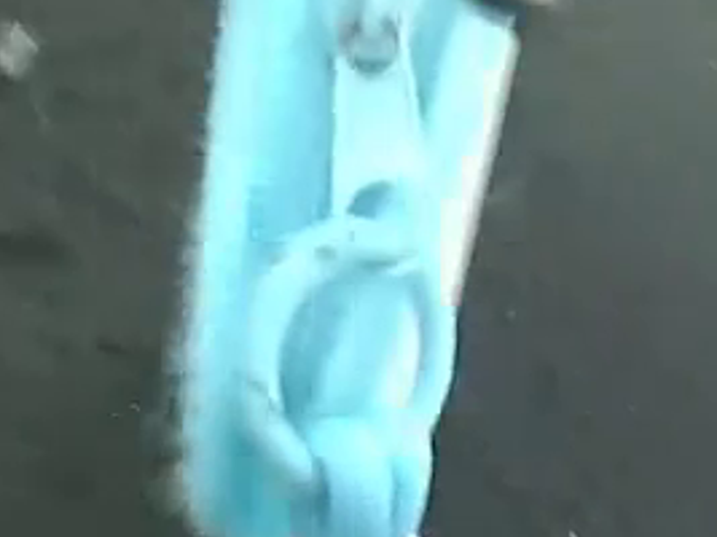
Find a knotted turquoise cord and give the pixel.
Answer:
(347, 374)

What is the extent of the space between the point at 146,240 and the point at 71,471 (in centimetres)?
6.7

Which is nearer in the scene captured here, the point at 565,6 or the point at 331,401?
the point at 331,401

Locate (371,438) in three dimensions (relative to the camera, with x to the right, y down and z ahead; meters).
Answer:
(0.001, 0.016, 0.116)

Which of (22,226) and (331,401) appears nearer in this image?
(331,401)

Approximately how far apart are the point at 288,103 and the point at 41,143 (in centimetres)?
20.7

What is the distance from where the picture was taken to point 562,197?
394mm

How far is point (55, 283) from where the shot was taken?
0.961ft

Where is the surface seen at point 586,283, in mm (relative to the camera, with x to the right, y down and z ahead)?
(71, 4, 377)

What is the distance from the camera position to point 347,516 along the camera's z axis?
0.12 m

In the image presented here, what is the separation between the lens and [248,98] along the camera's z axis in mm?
122

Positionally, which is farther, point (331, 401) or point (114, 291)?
point (114, 291)

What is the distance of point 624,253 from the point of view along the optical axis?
392 millimetres

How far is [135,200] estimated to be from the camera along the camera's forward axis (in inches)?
12.46

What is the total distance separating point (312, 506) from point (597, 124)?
0.33m

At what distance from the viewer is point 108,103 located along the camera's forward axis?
33.0cm

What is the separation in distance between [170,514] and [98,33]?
140 mm

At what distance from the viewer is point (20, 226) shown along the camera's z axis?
11.72 inches
